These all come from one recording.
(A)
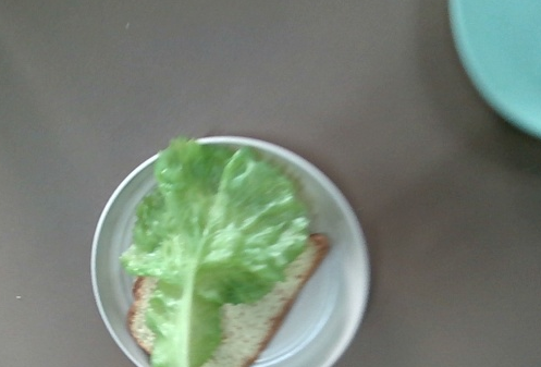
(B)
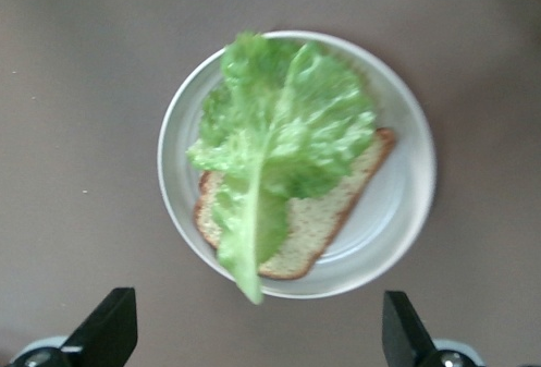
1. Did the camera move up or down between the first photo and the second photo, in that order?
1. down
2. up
1
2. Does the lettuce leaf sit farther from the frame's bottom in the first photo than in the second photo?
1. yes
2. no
2
